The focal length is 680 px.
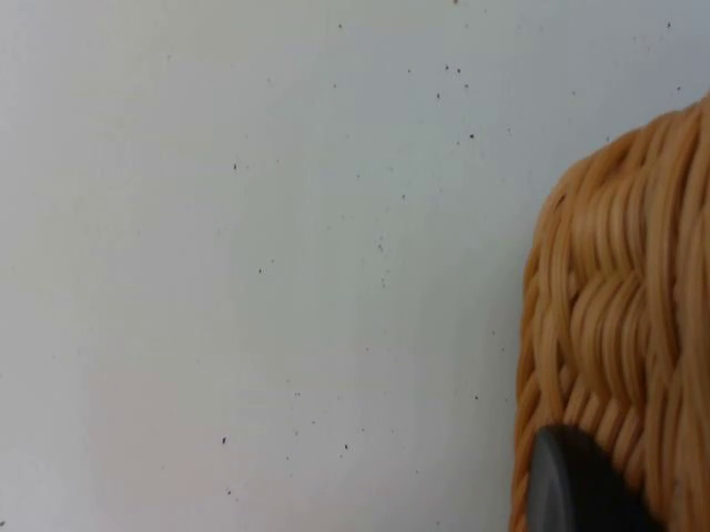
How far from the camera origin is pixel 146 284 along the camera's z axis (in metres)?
0.167

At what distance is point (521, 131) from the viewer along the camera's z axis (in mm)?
207

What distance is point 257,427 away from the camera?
0.182 m

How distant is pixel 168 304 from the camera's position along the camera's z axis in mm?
170

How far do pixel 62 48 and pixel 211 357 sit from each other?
8.1cm

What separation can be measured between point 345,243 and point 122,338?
62mm

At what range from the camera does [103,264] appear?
163 millimetres

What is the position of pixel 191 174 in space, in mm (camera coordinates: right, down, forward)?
(-42, -26, 170)

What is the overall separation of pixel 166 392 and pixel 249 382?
21 millimetres

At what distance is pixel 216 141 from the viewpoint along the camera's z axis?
173 millimetres

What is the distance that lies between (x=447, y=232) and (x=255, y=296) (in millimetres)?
59

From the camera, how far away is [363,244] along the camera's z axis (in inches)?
7.40

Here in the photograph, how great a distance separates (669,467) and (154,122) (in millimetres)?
133

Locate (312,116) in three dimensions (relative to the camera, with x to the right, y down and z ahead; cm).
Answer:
(-1.3, -4.3, 18.1)

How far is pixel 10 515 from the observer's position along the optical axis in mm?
159

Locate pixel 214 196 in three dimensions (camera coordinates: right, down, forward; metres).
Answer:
(-0.037, -0.021, 0.173)

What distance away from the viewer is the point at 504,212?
0.677 ft

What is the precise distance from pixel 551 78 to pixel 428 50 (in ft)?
0.145
